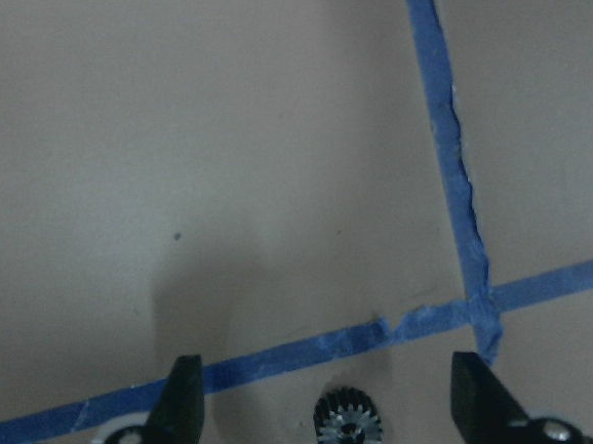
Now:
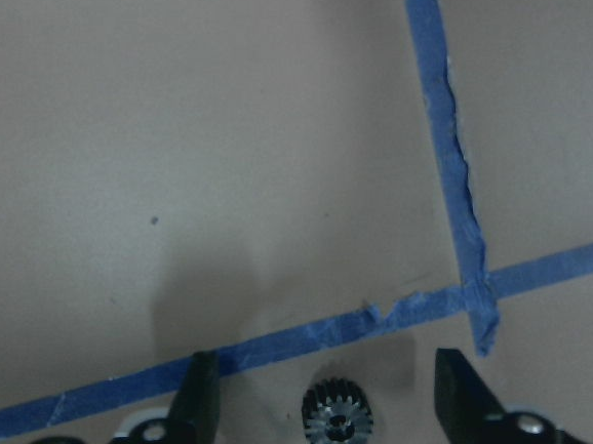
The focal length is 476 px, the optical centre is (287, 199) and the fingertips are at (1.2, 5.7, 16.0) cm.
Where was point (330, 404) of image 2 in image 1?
[341, 412]
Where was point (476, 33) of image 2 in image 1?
[479, 64]
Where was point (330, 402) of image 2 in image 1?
[342, 410]
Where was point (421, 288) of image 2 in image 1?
[428, 302]
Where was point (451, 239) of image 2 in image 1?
[457, 256]
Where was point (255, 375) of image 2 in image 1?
[270, 384]
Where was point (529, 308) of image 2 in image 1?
[531, 321]
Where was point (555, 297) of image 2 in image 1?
[556, 311]
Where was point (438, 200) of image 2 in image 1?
[444, 219]
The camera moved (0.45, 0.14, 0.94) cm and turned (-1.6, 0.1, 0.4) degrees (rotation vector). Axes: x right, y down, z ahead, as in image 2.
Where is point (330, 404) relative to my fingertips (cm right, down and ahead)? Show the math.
In image 1: (341, 412)
Lens distortion: small
Corrected for the turn = (341, 412) rotated by (1.6, -0.1, -0.4) degrees = (341, 396)
Parallax in x = 341 - 330 = 11 px
Pixels from centre = 341 - 287 = 54 px
Depth = (focal length * move right - pixels from centre * move ahead) / parallax = (476 * 0.45 - 54 * 0.94) / 11 = (214.2 - 50.76) / 11 = 163.44 / 11 = 14.9 cm
Right of the camera = (x - centre x) * depth / focal length = (330 - 287) * 14.9 / 476 = 1.3 cm
Down from the camera = (y - centre y) * depth / focal length = (404 - 199) * 14.9 / 476 = 6.4 cm
From the fingertips = (right, down, depth) - fingertips = (1.3, 6.4, 14.9) - (1.2, 5.7, 16.0) = (0.1, 0.7, -1.1) cm
Is that point where the fingertips would close? yes
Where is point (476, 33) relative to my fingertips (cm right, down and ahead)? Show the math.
In image 1: (479, 64)
Lens distortion: small
Corrected for the turn = (479, 64) rotated by (1.6, -0.1, -0.4) degrees = (479, 48)
Parallax in y = 48 - 33 = 15 px
Pixels from centre = 48 - 199 = -151 px
Depth = (focal length * move down - pixels from centre * move ahead) / parallax = (476 * 0.14 - (-151) * 0.94) / 15 = (66.64 - (-141.94)) / 15 = 208.58 / 15 = 13.9 cm
Right of the camera = (x - centre x) * depth / focal length = (476 - 287) * 13.9 / 476 = 5.5 cm
Down from the camera = (y - centre y) * depth / focal length = (33 - 199) * 13.9 / 476 = -4.8 cm
From the fingertips = (right, down, depth) - fingertips = (5.5, -4.8, 13.9) - (1.2, 5.7, 16.0) = (4.3, -10.5, -2.1) cm
Is that point where the fingertips would close? no
